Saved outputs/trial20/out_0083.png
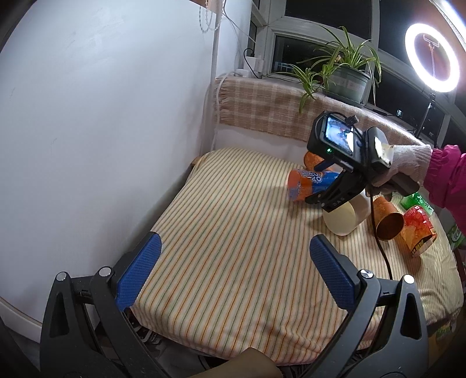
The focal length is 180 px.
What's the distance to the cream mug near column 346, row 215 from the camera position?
The depth of the cream mug near column 346, row 215 is 26cm.
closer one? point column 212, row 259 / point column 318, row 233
Of point column 212, row 259 and point column 318, row 233, the lower depth value goes to point column 212, row 259.
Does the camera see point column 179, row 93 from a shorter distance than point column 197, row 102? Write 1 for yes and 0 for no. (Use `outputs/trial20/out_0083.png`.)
1
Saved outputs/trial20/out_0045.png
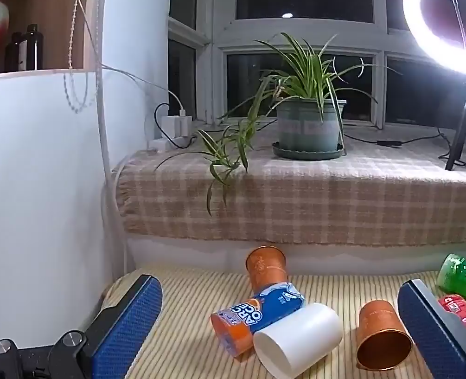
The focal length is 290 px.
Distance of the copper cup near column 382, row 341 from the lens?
The estimated depth of the copper cup near column 382, row 341 from the camera is 30cm.
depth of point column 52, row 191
Point column 52, row 191 is at a depth of 40cm.
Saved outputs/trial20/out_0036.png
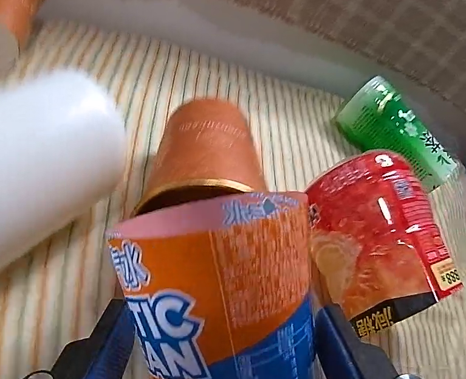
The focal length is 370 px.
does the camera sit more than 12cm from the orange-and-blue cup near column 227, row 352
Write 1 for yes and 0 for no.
0
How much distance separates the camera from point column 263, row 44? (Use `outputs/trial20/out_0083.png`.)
Measured from the camera, point column 263, row 44 is 84cm away.
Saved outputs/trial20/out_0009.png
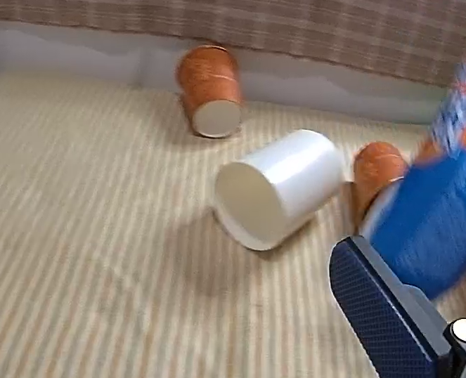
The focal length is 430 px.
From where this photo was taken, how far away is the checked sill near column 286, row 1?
The estimated depth of the checked sill near column 286, row 1 from the camera is 46cm.
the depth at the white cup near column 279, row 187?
The camera sees the white cup near column 279, row 187 at a depth of 31cm.
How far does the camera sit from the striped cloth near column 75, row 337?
The striped cloth near column 75, row 337 is at a depth of 26cm.
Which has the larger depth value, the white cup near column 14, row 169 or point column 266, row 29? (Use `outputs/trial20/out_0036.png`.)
Of the two, the white cup near column 14, row 169 and point column 266, row 29, the farther is point column 266, row 29.
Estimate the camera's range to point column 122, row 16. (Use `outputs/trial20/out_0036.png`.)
The camera sees point column 122, row 16 at a depth of 30cm.
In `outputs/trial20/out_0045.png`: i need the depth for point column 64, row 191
Point column 64, row 191 is at a depth of 43cm.
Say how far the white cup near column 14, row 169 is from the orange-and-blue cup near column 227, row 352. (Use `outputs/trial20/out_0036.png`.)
The actual distance between the white cup near column 14, row 169 and the orange-and-blue cup near column 227, row 352 is close to 10cm.
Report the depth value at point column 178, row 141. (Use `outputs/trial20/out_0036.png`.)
The distance between the lens and point column 178, row 141 is 19cm.
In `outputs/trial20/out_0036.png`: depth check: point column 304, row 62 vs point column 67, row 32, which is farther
Checking point column 304, row 62 against point column 67, row 32, the farther from the camera turns out to be point column 304, row 62.
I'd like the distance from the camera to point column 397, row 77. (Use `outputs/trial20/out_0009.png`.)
The z-distance from the camera to point column 397, row 77 is 53cm.
